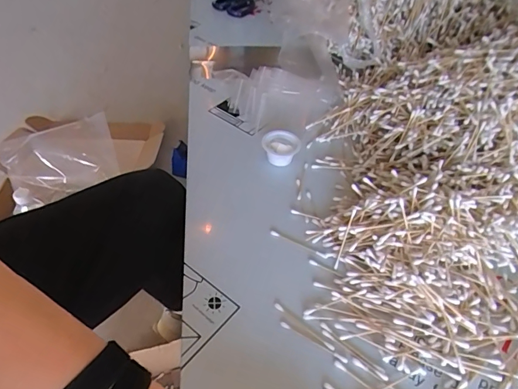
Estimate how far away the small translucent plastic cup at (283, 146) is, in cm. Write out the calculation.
Edge pixels: (261, 145), (301, 145)
Physical size: about 5.6 cm
Size in the image = 301 - 261 = 40 px
Focal length: about 400 px
Depth = focal length * physical size / size in the image = 400 * 5.6 / 40 = 56.0 cm
